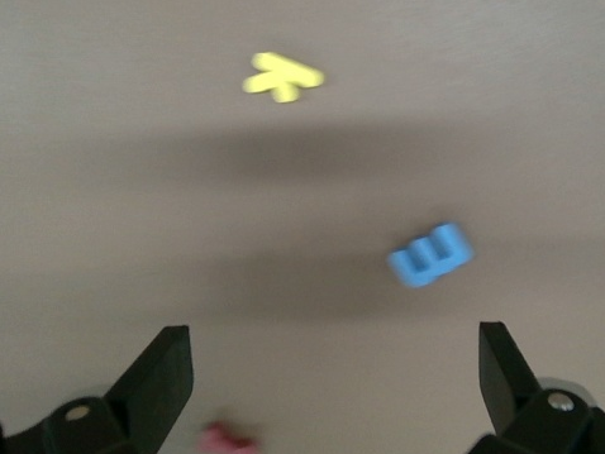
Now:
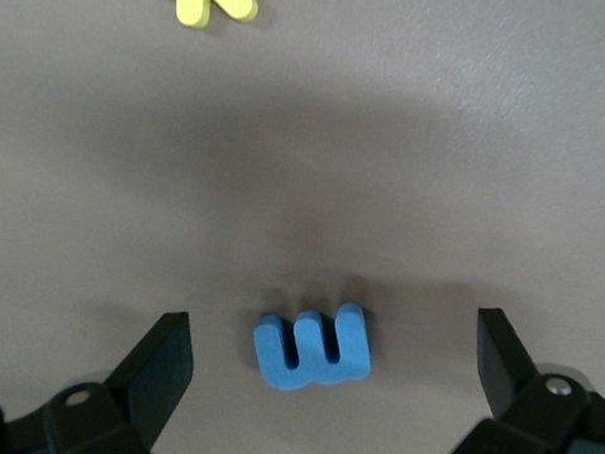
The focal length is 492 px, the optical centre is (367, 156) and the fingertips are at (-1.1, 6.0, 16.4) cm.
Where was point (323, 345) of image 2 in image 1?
[435, 251]
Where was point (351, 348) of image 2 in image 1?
[453, 245]
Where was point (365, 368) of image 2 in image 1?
[470, 253]
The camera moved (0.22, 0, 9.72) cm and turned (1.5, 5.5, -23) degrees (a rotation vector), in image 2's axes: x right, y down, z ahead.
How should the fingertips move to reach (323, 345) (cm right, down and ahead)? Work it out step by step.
In image 1: (435, 251)
Lens distortion: small
Corrected for the turn = (435, 251) rotated by (-1.5, -5.5, 23) degrees = (344, 273)
Shift in y = 273 − 345 = -72 px
Pixels from centre = 273 − 156 = 117 px
Depth = (focal length × move down − pixels from centre × move ahead) / shift = (492 × 0 − 117 × 9.72) / (-72) = (0 − 1137.24) / (-72) = -1137.24 / (-72) = 15.8 cm
Right of the camera = (x − centre x) × depth / focal length = (323 − 367) × 15.8 / 492 = -1.4 cm
Down from the camera = (y − centre y) × depth / focal length = (345 − 156) × 15.8 / 492 = 6.1 cm
Offset = (right, down, depth) − fingertips = (-1.4, 6.1, 15.8) − (-1.1, 6.0, 16.4) = (-0.3, 0.1, -0.6) cm
Between the fingers? yes
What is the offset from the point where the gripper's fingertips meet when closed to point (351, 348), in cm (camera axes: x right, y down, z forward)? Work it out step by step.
In image 1: (453, 245)
Lens distortion: small
Corrected for the turn = (453, 245) rotated by (-1.5, -5.5, 23) degrees = (363, 274)
Shift in y = 274 − 348 = -74 px
Pixels from centre = 274 − 156 = 118 px
Depth = (focal length × move down − pixels from centre × move ahead) / shift = (492 × 0 − 118 × 9.72) / (-74) = (0 − 1146.96) / (-74) = -1146.96 / (-74) = 15.5 cm
Right of the camera = (x − centre x) × depth / focal length = (351 − 367) × 15.5 / 492 = -0.5 cm
Down from the camera = (y − centre y) × depth / focal length = (348 − 156) × 15.5 / 492 = 6.0 cm
Offset = (right, down, depth) − fingertips = (-0.5, 6.0, 15.5) − (-1.1, 6.0, 16.4) = (0.6, 0.0, -0.9) cm
Between the fingers? yes
